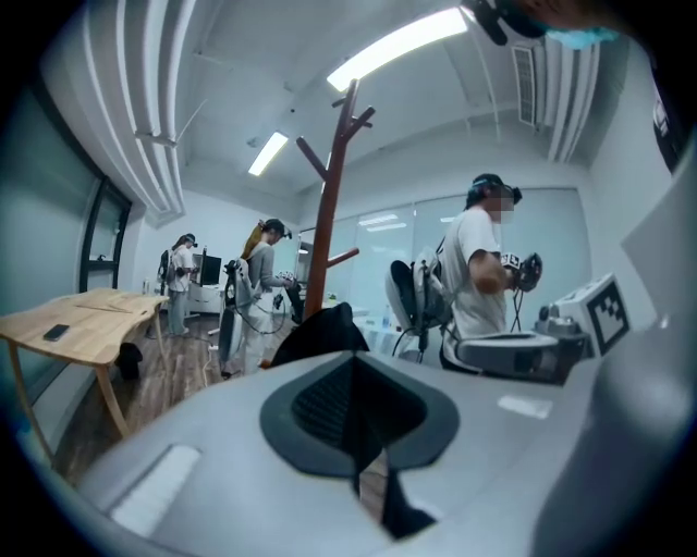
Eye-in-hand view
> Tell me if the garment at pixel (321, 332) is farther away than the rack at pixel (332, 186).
No.
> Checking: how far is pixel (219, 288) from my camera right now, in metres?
2.41 metres.
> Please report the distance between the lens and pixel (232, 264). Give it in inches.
47 inches.
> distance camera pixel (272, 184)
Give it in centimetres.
398 centimetres.
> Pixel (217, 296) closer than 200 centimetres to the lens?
No.
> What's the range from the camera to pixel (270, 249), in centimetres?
138 centimetres.
